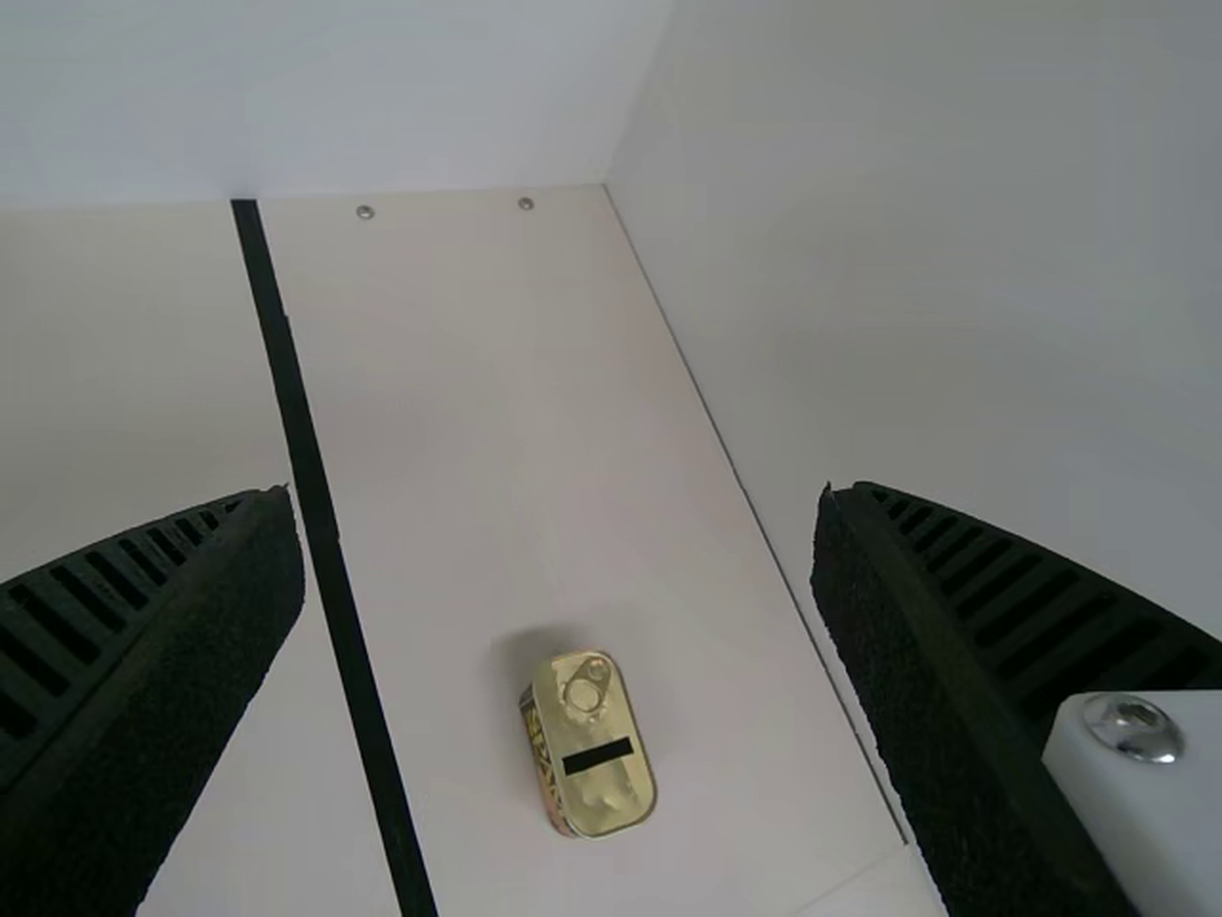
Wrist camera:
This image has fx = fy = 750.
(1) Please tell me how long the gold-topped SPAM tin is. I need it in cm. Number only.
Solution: 10.0
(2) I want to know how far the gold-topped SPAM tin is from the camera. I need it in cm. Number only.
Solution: 42.2
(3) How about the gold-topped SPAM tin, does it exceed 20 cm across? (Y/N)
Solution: N
